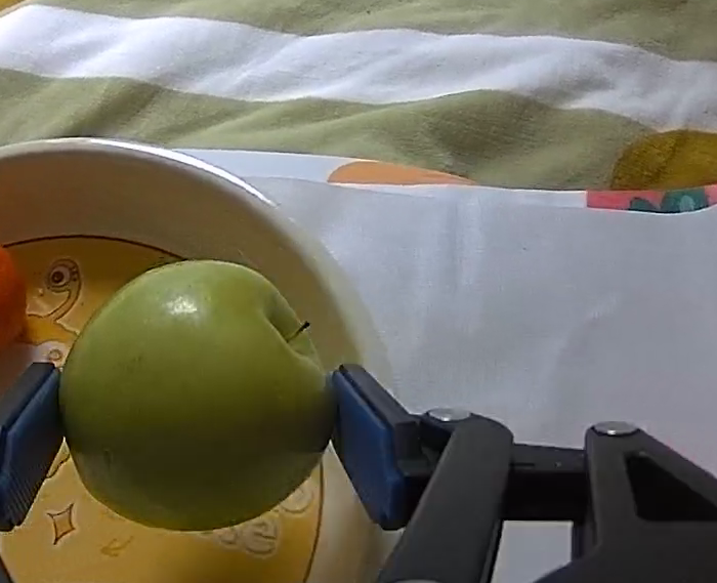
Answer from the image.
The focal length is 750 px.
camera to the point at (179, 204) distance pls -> 21.3 centimetres
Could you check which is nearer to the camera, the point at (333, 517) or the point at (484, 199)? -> the point at (333, 517)
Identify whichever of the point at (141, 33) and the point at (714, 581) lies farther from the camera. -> the point at (141, 33)
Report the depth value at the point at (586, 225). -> 23.6 centimetres
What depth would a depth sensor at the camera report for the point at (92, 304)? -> 21.9 centimetres
